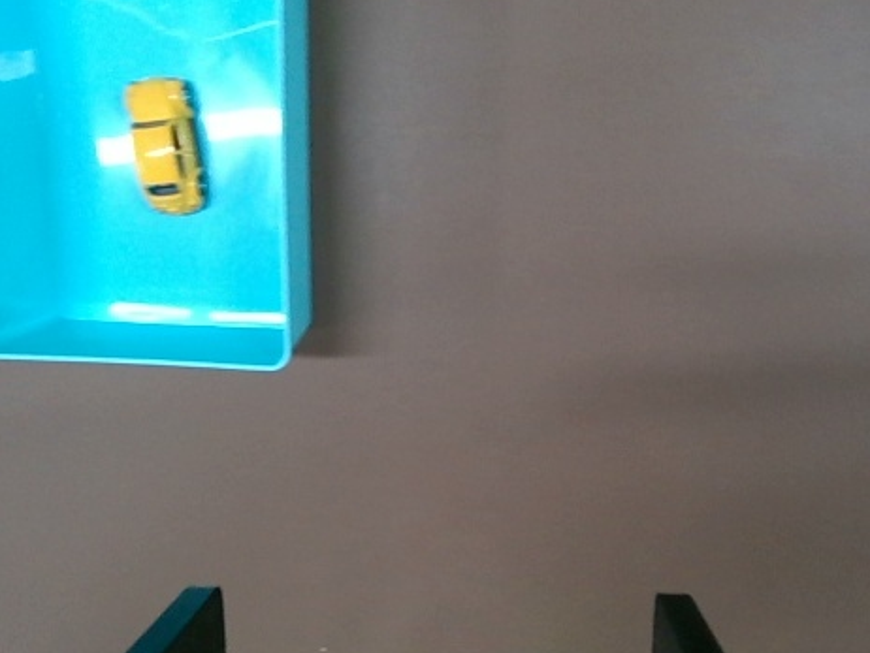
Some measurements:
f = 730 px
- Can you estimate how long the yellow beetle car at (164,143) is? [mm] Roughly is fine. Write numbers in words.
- one hundred five millimetres
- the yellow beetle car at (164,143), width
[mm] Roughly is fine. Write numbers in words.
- forty-six millimetres
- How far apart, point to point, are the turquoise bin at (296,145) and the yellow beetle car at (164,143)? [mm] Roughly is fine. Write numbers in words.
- one hundred ten millimetres
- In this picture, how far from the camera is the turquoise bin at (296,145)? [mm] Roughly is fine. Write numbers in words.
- five hundred forty-seven millimetres
